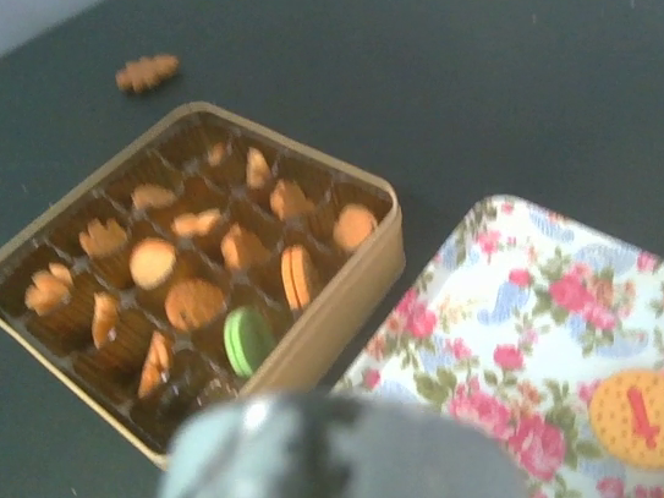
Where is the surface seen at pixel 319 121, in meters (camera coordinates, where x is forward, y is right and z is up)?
(0.428, -0.009, 0.102)

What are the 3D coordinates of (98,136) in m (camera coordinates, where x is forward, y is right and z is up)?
(0.465, -0.195, 0.095)

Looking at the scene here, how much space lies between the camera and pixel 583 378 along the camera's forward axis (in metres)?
0.265

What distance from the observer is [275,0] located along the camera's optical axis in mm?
557

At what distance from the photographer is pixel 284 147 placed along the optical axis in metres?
0.330

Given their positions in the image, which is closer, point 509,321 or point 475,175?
point 509,321

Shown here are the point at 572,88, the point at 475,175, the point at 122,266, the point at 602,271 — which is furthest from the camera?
the point at 572,88

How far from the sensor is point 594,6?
0.464 meters

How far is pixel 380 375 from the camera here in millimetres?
289

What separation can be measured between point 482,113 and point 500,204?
10.7 centimetres

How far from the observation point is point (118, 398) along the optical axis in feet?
0.888

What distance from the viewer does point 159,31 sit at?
55.7 centimetres

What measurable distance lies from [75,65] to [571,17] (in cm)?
47.6

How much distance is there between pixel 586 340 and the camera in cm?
27.7

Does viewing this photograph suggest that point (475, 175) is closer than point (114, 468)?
No

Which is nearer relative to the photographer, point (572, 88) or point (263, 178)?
point (263, 178)

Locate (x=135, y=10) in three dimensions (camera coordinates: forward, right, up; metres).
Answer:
(0.591, -0.210, 0.258)

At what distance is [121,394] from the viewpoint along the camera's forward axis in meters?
0.277

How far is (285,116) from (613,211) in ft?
0.856

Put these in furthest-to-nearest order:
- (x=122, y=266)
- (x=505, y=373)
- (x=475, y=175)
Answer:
(x=475, y=175) → (x=122, y=266) → (x=505, y=373)

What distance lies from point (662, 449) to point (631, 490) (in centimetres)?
2.4

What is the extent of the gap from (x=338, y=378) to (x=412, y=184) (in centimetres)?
15.0

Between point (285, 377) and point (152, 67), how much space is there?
0.352 m
